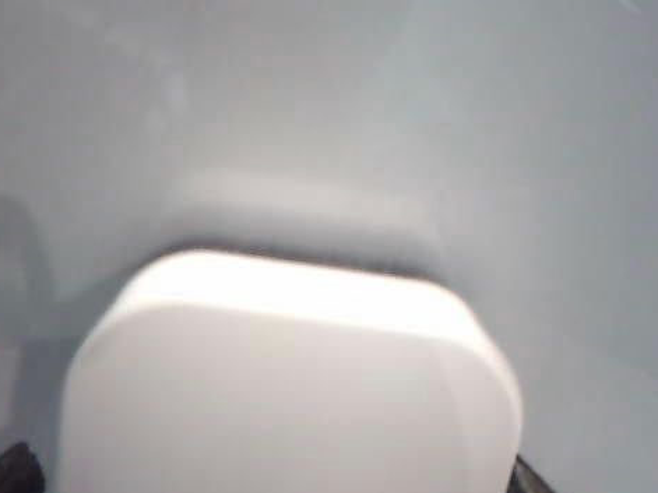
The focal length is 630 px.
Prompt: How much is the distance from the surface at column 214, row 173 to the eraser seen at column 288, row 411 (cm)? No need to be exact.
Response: 4 centimetres.

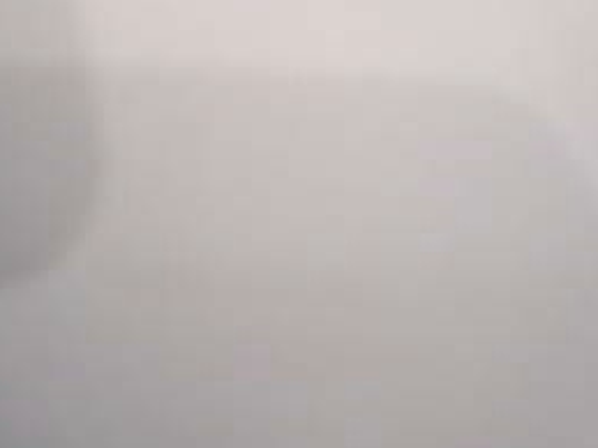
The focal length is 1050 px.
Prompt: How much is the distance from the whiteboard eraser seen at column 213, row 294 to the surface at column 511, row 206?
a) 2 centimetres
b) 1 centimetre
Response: a) 2 centimetres

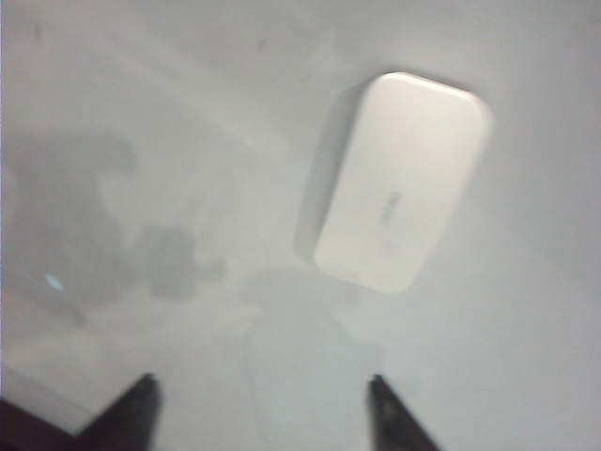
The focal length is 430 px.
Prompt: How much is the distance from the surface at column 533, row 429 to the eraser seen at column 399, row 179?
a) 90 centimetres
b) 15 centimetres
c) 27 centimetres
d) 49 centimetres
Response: c) 27 centimetres

